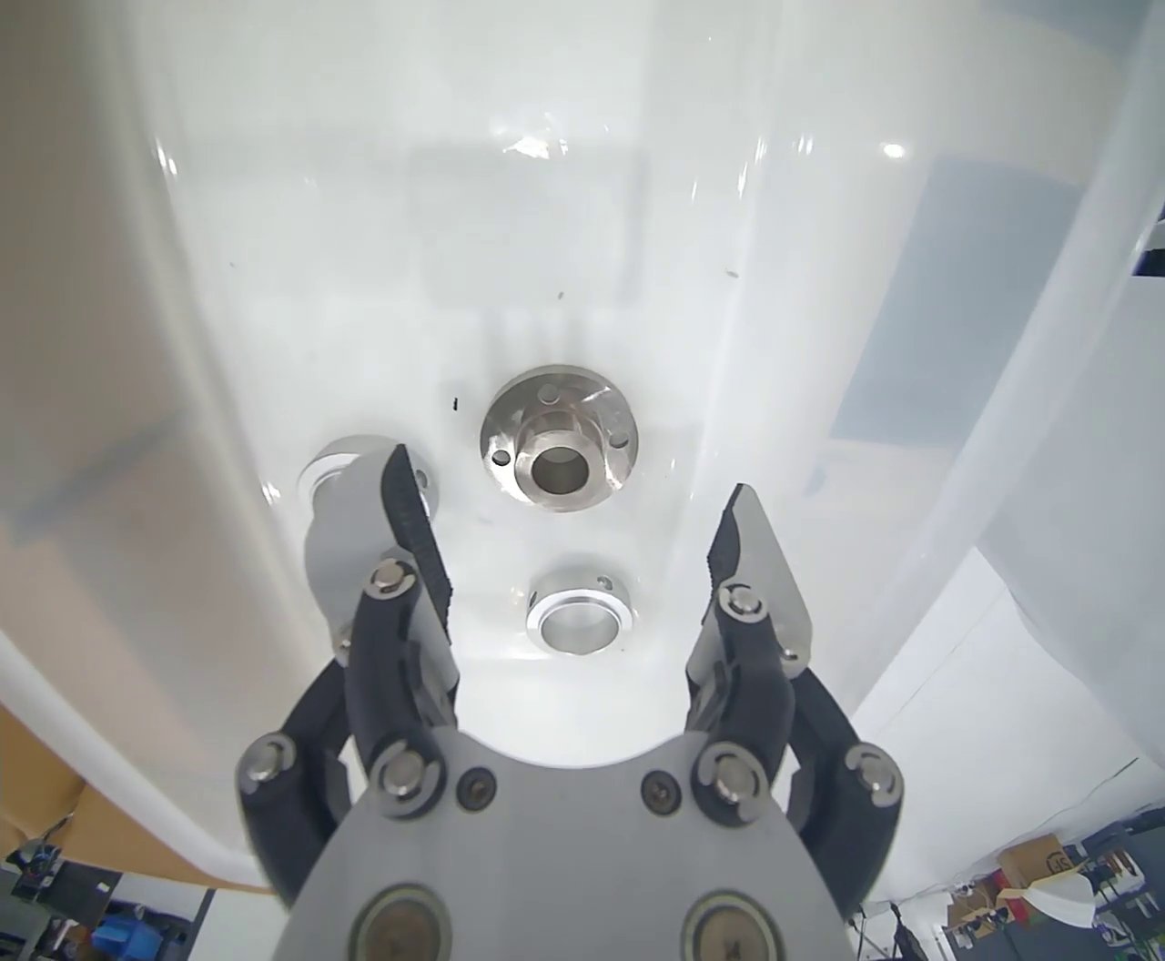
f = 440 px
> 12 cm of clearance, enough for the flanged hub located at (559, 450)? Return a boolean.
True
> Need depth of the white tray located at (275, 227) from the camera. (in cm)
It's about 12.4 cm away.
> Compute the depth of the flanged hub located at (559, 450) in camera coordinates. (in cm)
Somewhere near 14.4 cm.
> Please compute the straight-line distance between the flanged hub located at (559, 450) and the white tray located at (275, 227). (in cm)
They're about 10.8 cm apart.
